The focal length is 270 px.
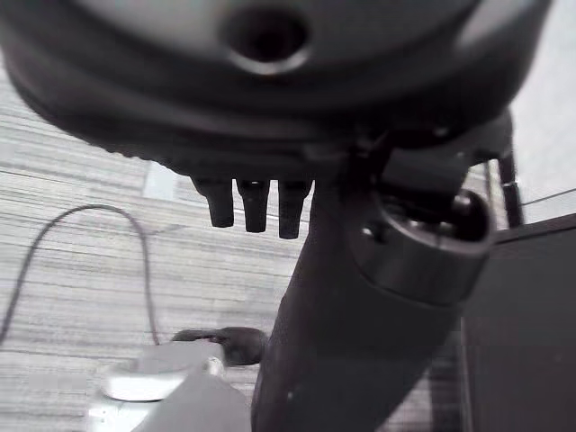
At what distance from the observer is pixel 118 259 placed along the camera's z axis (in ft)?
1.797

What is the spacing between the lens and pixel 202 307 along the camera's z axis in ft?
1.814

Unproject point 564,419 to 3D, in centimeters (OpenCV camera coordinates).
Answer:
(31.9, 22.6, 30.2)

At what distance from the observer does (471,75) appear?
4.4 cm

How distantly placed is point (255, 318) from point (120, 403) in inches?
14.52

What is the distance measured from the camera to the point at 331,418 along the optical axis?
99 millimetres

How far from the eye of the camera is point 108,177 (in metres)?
0.588

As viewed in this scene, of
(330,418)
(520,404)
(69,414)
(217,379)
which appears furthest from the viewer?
(69,414)

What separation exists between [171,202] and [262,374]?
21.38 inches

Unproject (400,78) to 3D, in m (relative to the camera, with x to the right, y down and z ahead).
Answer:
(0.020, -0.025, 0.048)

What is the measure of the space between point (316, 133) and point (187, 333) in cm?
56.7

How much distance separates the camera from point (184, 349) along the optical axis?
28.5 cm

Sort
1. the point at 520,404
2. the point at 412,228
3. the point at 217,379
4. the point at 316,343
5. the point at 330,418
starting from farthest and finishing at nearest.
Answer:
the point at 520,404 > the point at 217,379 > the point at 330,418 > the point at 316,343 > the point at 412,228

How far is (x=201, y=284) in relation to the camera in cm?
56.6

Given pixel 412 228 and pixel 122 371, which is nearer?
pixel 412 228

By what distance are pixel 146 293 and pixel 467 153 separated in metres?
0.600

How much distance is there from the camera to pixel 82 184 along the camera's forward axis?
0.572m

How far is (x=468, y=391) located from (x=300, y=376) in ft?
1.610

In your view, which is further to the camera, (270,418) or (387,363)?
(270,418)

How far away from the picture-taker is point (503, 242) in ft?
1.297

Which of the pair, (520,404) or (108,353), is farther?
(108,353)

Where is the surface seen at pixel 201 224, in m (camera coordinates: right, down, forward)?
(-0.193, 0.000, 0.604)

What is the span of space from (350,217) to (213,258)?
0.561m
